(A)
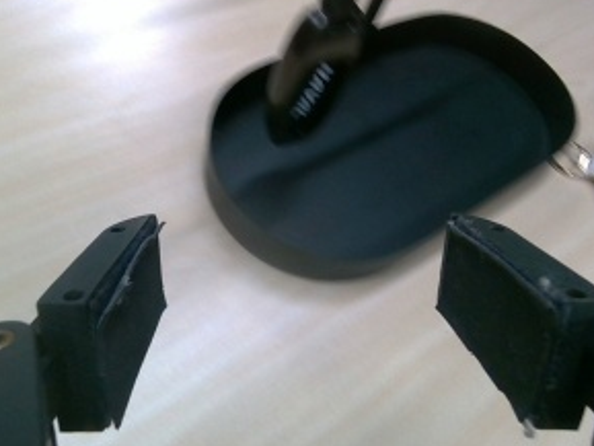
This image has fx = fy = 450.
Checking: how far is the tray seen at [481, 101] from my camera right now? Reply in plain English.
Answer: It's 36.9 cm away.
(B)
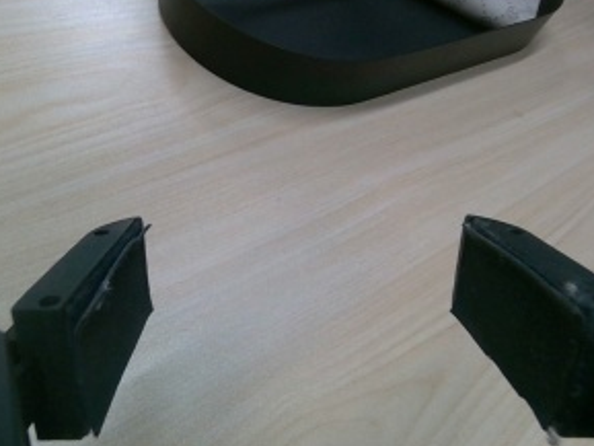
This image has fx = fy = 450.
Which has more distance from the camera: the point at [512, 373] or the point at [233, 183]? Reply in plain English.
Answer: Looks like the point at [233, 183].
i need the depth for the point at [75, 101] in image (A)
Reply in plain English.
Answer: That's 27.5 cm.
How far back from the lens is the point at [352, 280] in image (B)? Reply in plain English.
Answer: About 17.8 cm.
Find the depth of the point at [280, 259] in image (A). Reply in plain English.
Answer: Roughly 24.2 cm.
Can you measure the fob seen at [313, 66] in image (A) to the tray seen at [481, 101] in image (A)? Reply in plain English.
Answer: 21.0 cm or so.
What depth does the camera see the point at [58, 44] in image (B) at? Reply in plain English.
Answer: Approximately 19.8 cm.
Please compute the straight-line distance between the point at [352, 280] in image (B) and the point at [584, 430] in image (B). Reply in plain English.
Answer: Just about 10.8 cm.
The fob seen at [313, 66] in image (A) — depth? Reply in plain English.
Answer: Looks like 21.4 cm.
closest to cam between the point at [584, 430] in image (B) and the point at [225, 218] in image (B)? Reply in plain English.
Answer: That's the point at [584, 430] in image (B).
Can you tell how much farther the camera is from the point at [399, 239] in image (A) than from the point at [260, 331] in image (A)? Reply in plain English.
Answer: I'd say 5.1 cm.
